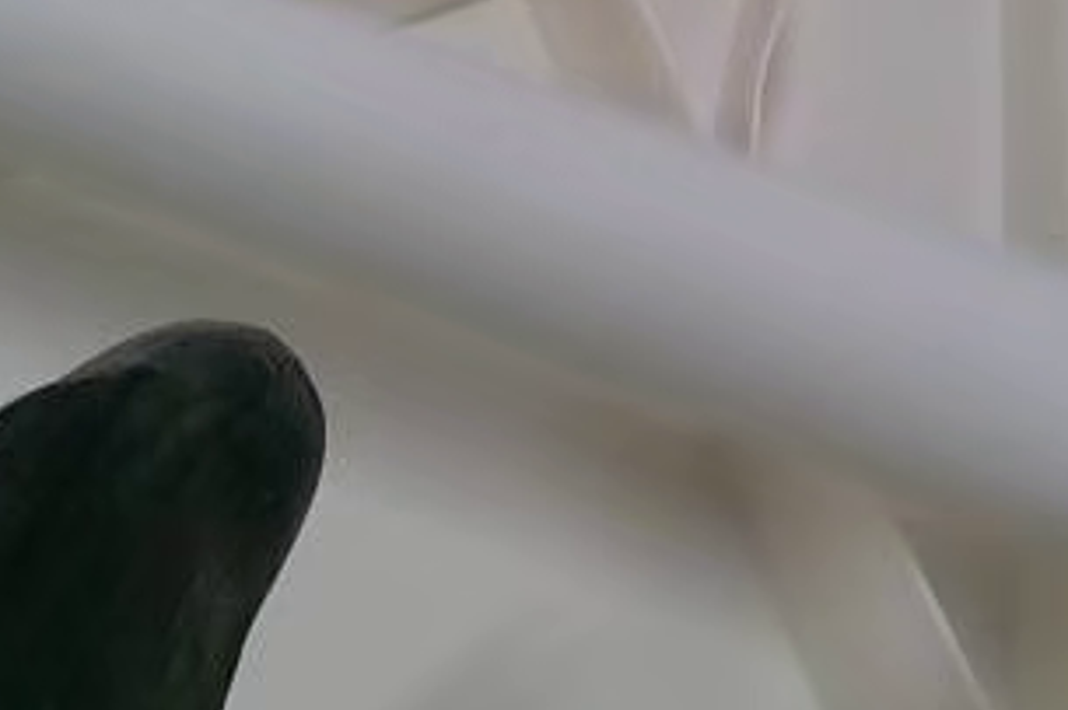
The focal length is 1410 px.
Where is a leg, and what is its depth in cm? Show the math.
Position in the image: (358, 180)
Opposite edges: (302, 253), (385, 30)
Size in the image = √((385 − 302)² + (253 − 30)²) = 238 px
Physical size ≈ 2.5 cm
Depth = focal length × physical size ÷ size in the image = 1410 × 2.5 ÷ 238 = 14.8 cm
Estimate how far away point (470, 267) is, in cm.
14.6
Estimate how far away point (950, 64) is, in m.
0.283
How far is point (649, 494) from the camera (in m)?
0.198
